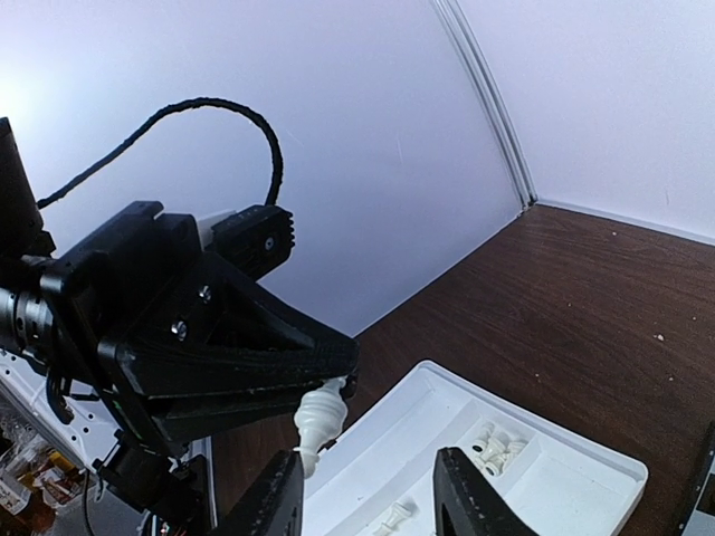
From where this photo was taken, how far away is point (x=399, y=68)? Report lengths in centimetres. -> 56.5 cm, roughly.
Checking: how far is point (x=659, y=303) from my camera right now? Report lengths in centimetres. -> About 33.7 cm from the camera.
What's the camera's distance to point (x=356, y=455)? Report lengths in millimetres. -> Point (x=356, y=455) sits about 381 mm away.
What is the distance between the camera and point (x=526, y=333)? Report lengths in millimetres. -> Maybe 419 mm.
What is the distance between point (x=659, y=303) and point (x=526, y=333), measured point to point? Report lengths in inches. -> approx 6.6 in
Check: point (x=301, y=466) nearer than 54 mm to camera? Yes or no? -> No.
